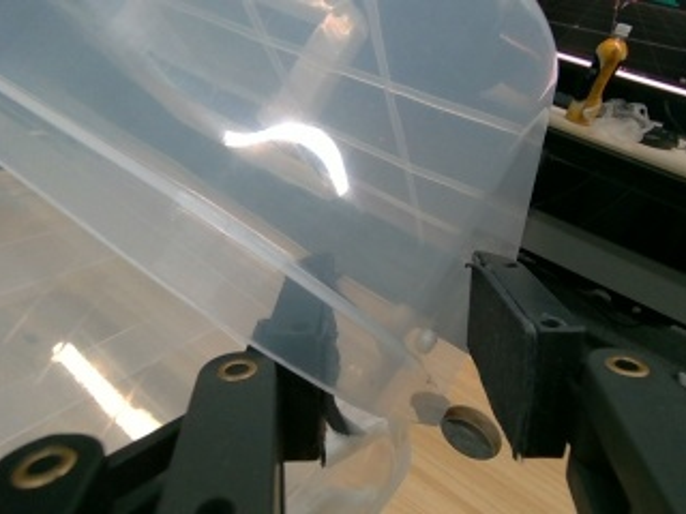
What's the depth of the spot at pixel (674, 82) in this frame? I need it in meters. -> 1.228 m.
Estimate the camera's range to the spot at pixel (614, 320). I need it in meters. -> 1.777 m.
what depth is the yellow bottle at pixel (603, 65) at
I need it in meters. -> 1.043 m.
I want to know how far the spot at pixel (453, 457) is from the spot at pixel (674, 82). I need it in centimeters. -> 137.0 cm.
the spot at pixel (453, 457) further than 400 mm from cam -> No.
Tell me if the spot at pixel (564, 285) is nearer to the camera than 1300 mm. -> No.
